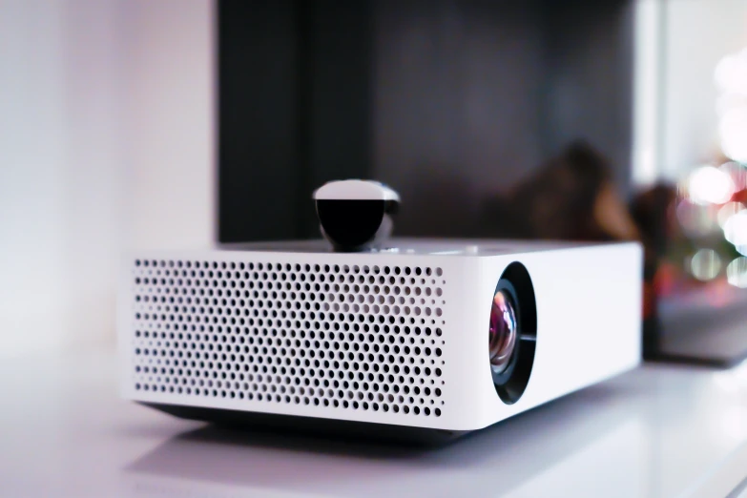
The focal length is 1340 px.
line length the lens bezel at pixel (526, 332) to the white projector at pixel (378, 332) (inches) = 4
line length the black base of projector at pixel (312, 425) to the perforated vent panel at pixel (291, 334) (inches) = 2
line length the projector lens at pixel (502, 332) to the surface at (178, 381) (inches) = 7
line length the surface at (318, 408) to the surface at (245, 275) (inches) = 3
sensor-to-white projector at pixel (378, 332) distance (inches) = 26
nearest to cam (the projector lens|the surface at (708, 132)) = projector lens
